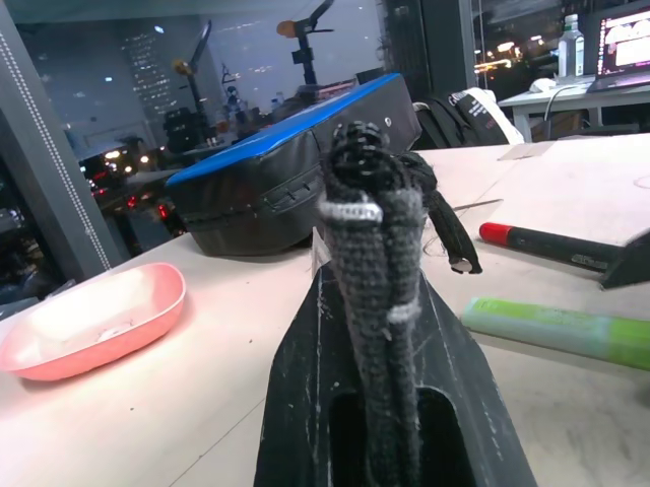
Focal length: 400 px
Quick one: depth of the spot at (528, 196)?
446 millimetres

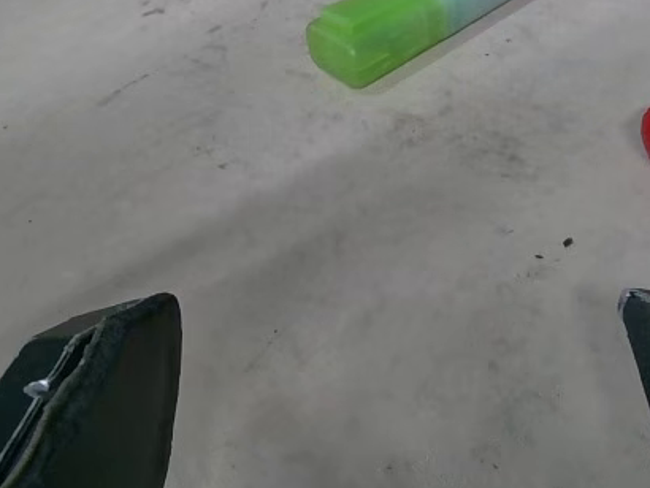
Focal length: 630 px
Quick one: depth of the spot at (165, 8)?
216 millimetres

